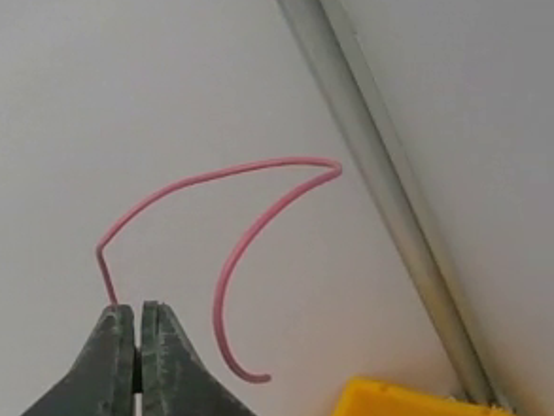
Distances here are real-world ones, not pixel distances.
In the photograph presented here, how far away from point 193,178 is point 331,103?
106 millimetres

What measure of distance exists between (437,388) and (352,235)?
21.4 centimetres

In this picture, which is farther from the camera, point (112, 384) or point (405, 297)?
point (405, 297)

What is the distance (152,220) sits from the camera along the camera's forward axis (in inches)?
22.58

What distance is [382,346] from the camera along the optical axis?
28.45 inches

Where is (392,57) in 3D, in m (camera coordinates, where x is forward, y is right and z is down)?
(0.490, 0.064, -0.087)

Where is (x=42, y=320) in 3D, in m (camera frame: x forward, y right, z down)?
(0.587, -0.174, 0.084)

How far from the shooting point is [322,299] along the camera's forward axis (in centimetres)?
67.1

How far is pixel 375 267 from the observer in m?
0.672

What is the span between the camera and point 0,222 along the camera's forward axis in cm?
53.2

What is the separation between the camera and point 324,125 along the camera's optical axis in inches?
22.98

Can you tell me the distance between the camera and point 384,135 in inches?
22.70

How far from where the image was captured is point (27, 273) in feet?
1.840

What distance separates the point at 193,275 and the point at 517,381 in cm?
28.4

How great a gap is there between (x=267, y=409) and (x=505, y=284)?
249mm

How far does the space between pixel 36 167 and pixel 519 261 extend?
0.305 metres

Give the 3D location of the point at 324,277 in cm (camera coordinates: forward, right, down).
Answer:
(65.9, 3.5, 5.5)

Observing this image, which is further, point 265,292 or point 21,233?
point 265,292

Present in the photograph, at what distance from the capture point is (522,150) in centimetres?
41.5

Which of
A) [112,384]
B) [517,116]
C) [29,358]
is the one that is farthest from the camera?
[29,358]

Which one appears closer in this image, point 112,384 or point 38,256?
point 112,384

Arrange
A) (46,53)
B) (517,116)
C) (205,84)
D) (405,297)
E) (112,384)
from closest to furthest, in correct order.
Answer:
(112,384)
(517,116)
(46,53)
(205,84)
(405,297)

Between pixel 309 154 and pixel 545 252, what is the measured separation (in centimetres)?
18.5
